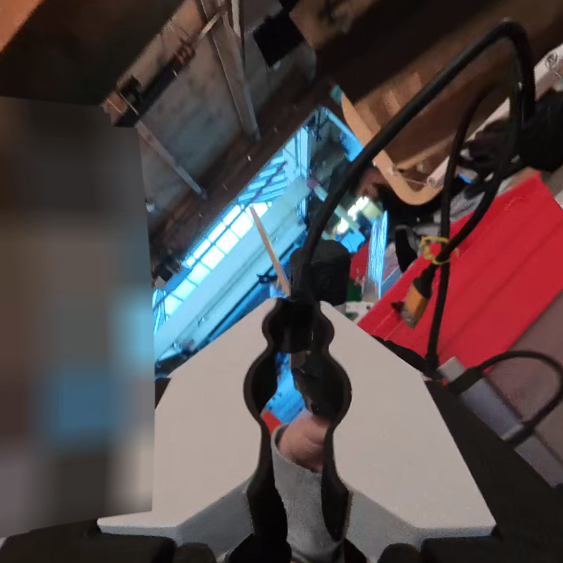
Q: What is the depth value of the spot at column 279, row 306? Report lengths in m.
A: The camera is 0.126 m from the spot at column 279, row 306.
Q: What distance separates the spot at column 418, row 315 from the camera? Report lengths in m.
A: Looks like 0.219 m.
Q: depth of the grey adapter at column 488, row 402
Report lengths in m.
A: Its depth is about 0.151 m.
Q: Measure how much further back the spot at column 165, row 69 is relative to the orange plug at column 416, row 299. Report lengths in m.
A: Estimated 3.467 m.
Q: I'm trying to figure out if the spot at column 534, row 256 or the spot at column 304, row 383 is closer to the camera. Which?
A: The spot at column 304, row 383 is the nearer one.
